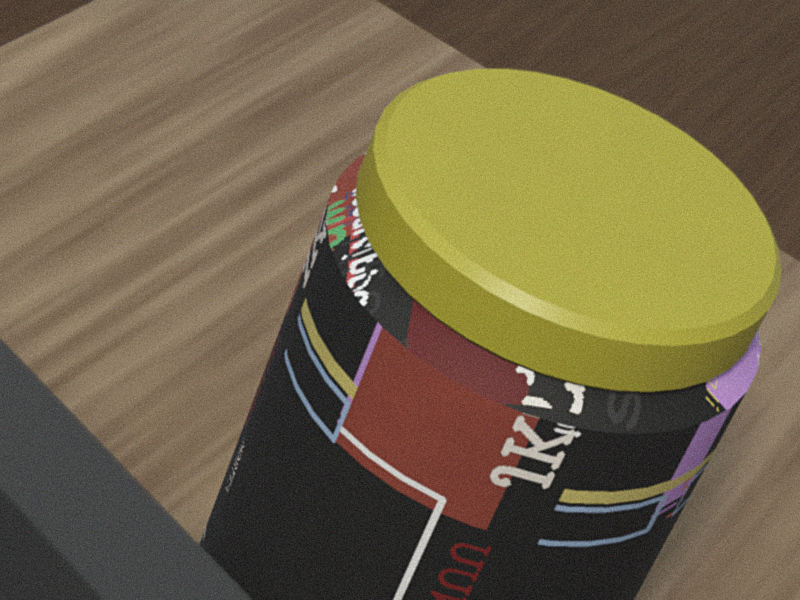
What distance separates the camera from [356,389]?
43.1 centimetres

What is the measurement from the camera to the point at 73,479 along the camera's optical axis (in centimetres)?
23.7

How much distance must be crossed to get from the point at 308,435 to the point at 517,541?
44 millimetres

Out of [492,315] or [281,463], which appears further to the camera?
[281,463]

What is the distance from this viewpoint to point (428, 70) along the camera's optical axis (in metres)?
0.76

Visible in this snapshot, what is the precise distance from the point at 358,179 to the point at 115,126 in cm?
24.8

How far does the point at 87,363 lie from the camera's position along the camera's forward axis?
593mm

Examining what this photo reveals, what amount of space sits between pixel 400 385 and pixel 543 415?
2.7cm

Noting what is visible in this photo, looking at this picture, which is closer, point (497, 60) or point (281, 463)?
point (281, 463)

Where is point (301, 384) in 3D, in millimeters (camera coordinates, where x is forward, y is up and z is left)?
(445, -16, 19)

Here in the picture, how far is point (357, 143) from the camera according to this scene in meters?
0.71

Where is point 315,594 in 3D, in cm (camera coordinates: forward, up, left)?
(45.5, -5.7, 1.6)

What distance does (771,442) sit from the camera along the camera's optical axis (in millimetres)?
659

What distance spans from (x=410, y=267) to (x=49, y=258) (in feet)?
0.73

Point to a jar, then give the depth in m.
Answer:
[499,354], 0.414 m

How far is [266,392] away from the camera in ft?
1.52

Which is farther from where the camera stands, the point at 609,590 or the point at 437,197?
the point at 609,590

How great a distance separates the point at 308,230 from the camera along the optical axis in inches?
26.25
